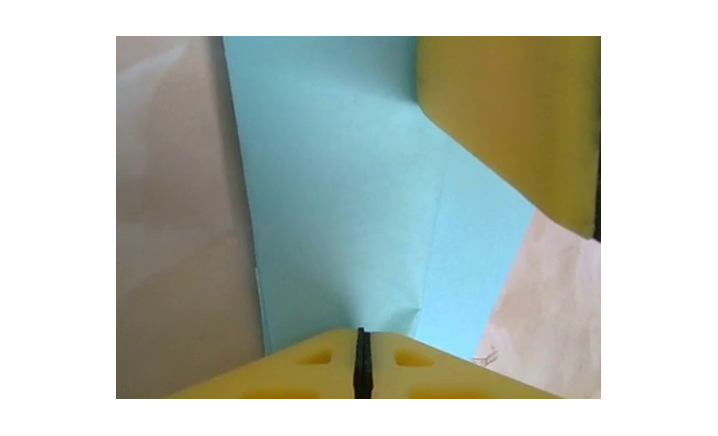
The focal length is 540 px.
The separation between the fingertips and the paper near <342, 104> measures 1.8 inches.
